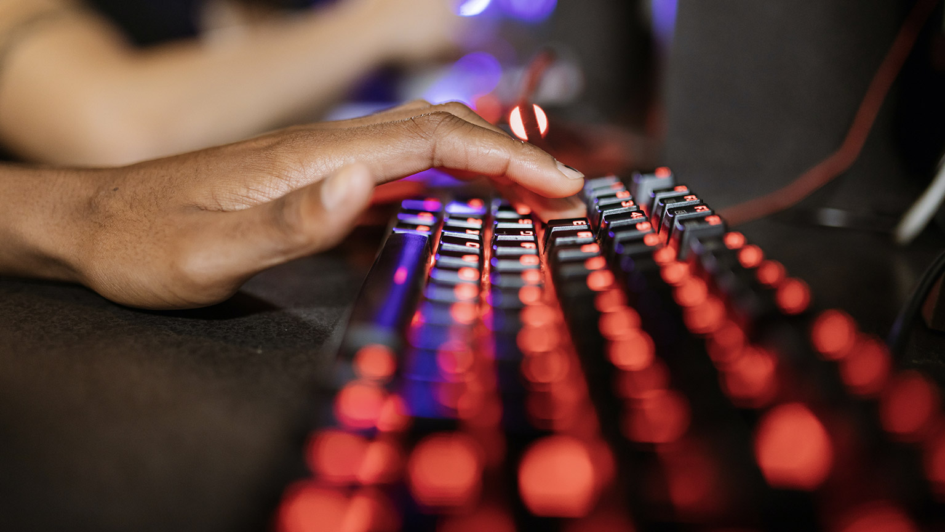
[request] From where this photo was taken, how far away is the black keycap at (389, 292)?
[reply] 19.4 cm.
